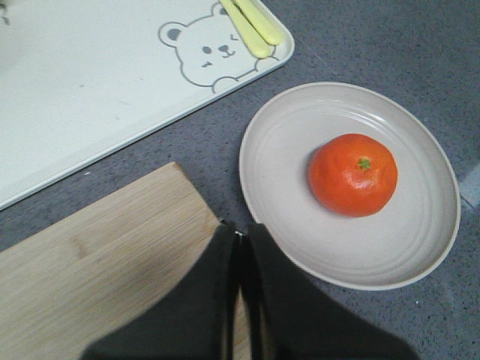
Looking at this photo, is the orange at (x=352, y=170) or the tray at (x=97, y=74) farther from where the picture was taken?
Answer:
the tray
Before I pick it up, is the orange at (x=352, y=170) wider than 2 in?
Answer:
yes
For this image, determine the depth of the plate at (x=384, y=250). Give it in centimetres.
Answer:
about 32.5 cm
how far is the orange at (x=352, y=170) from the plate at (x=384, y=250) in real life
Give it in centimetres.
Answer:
about 8.6 cm
